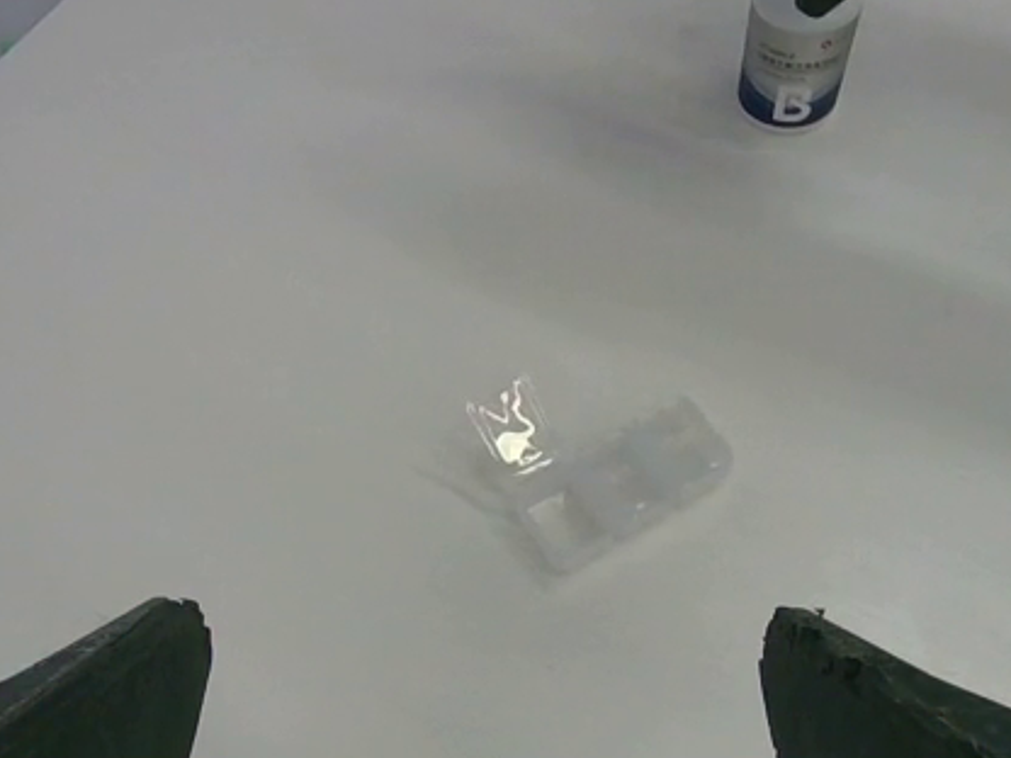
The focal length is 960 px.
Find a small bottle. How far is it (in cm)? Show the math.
Pixel: (795, 52)
Edges: (750, 18), (848, 43)
Apparent size = √((848 − 750)² + (43 − 18)²) = 101 px
Physical size ≈ 4.8 cm
Distance from the camera = focal length × physical size / apparent size = 960 × 4.8 / 101 = 45.6 cm
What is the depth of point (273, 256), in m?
0.481
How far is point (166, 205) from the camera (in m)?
0.505
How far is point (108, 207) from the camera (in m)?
0.508
